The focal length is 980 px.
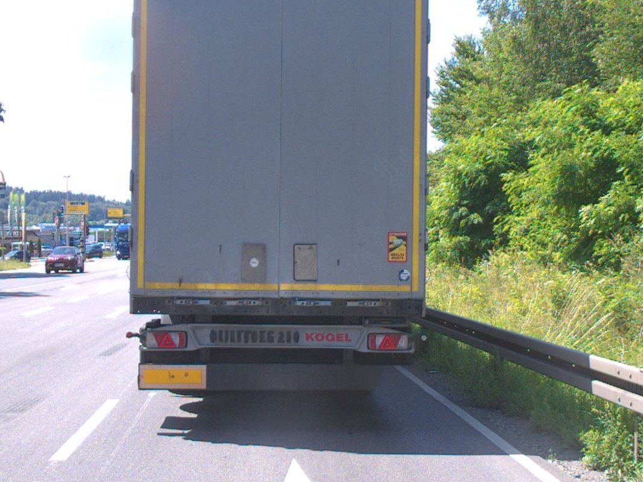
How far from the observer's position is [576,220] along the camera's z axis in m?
21.2

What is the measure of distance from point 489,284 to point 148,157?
15602mm

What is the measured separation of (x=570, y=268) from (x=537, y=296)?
2998 millimetres

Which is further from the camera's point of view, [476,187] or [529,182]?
[476,187]

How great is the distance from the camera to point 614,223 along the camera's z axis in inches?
803

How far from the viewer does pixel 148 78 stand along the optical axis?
26.9ft

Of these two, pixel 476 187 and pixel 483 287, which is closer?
pixel 483 287

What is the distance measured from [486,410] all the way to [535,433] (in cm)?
111

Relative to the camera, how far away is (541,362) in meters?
9.25

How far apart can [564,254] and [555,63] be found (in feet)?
53.5

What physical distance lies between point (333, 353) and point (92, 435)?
2349 mm

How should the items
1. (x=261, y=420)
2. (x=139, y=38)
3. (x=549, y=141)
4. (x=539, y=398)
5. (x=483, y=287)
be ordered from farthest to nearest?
(x=549, y=141) → (x=483, y=287) → (x=539, y=398) → (x=261, y=420) → (x=139, y=38)

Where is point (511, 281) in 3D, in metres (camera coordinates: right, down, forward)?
(4.31, 0.87, 22.33)

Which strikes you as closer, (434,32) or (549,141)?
(434,32)

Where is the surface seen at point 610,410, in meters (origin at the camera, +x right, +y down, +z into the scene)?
(2.39, 1.34, 8.17)

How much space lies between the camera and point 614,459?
7.37 meters

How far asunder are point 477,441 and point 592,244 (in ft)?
46.8

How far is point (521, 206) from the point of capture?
1045 inches

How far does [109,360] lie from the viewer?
13684mm

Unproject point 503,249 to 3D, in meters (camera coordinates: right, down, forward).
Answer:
(5.30, 0.25, 28.63)

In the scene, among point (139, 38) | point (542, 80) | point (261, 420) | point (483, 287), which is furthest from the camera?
point (542, 80)

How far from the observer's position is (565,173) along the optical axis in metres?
21.1

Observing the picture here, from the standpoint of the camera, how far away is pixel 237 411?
9563 mm
